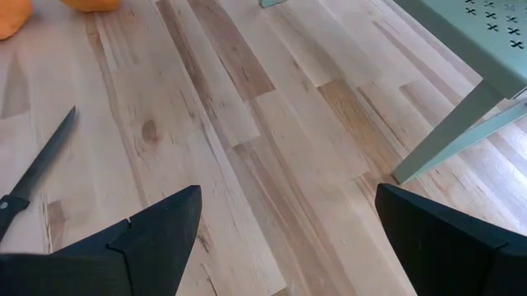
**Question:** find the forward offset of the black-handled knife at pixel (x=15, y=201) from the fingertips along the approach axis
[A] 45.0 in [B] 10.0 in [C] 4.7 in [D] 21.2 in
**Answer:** C

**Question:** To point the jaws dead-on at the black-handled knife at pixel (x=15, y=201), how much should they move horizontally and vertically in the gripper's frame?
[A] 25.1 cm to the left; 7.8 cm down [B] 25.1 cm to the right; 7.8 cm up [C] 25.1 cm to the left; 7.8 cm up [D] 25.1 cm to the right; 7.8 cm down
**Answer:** A

